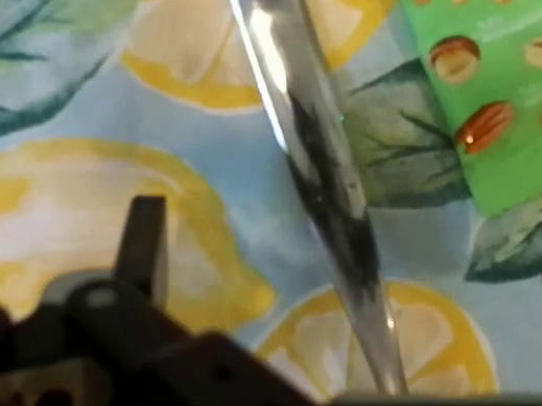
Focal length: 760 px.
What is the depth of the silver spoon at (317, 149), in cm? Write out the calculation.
True span ~ 1.5 cm
Endpoints: (287, 160), (347, 140)
Span in pixels = sqrt((347 - 287)**2 + (160 - 140)**2) = 63 px
Depth = focal length * true span / span in pixels = 760 * 1.5 / 63 = 18.1 cm
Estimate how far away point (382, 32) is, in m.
0.18
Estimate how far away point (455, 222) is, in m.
0.19
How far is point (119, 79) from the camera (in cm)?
17.6
